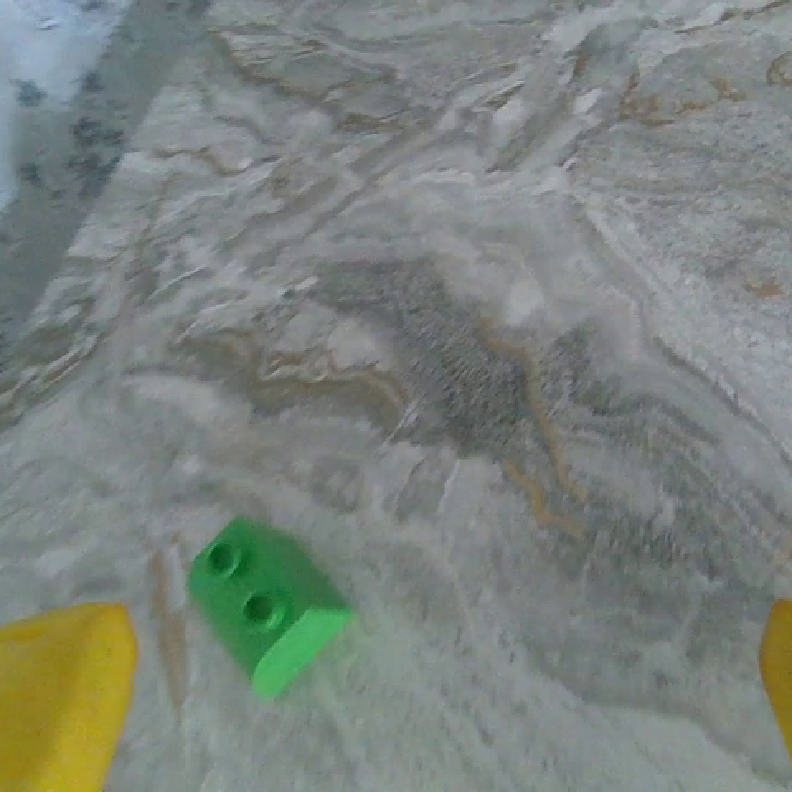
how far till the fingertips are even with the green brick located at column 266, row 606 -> ~4.6 cm
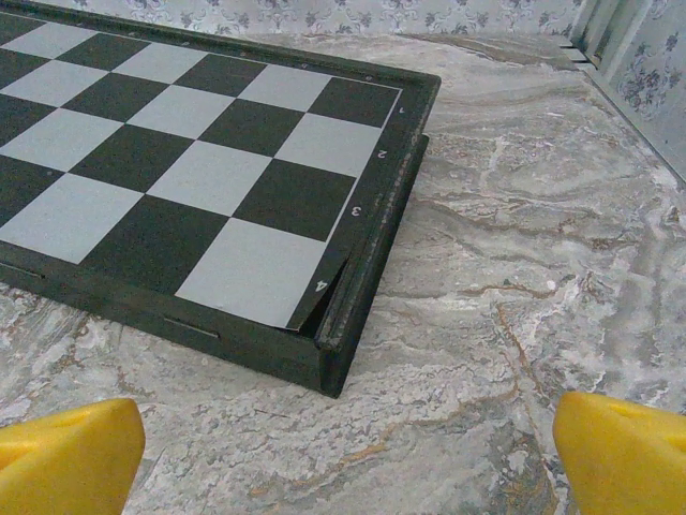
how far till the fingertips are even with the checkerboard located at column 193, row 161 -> ~11.8 cm
